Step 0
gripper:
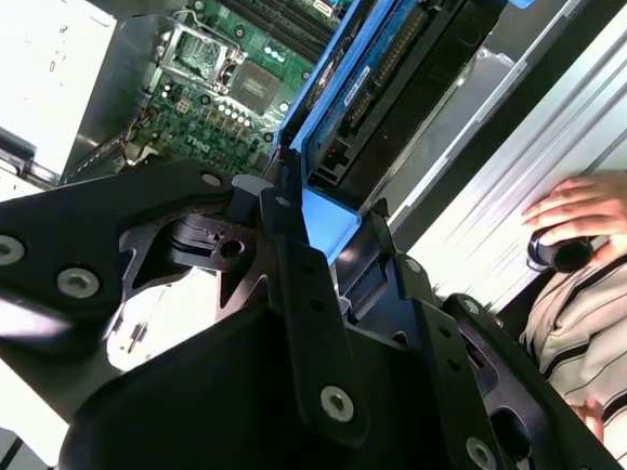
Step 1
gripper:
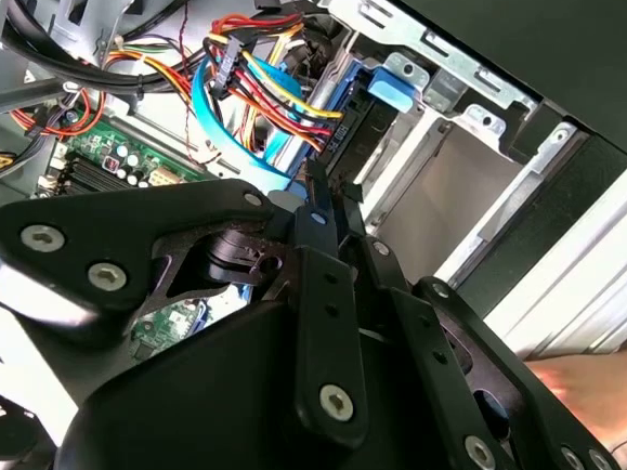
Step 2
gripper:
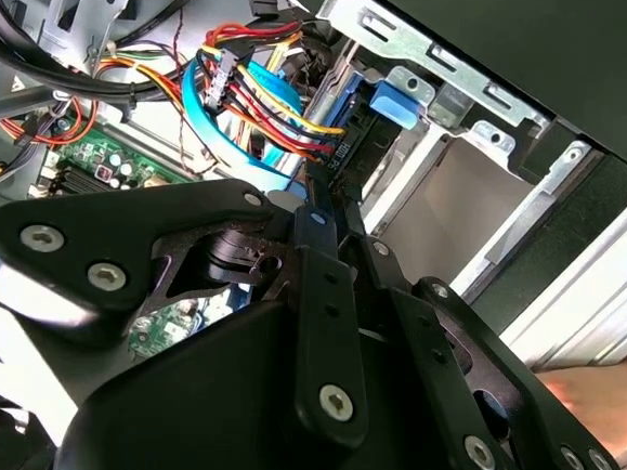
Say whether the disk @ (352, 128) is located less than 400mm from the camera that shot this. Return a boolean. true
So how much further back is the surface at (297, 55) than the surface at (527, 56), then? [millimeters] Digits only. 142
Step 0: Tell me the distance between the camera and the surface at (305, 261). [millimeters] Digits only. 93
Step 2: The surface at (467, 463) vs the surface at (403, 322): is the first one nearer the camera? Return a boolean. true
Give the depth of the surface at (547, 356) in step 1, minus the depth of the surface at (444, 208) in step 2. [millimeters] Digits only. 157
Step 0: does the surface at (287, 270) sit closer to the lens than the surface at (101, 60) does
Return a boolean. true
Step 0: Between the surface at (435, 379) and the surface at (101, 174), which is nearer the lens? surface at (435, 379)
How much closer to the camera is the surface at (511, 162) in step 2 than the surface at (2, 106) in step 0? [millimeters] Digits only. 137
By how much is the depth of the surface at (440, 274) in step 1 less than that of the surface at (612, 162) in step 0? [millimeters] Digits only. 295
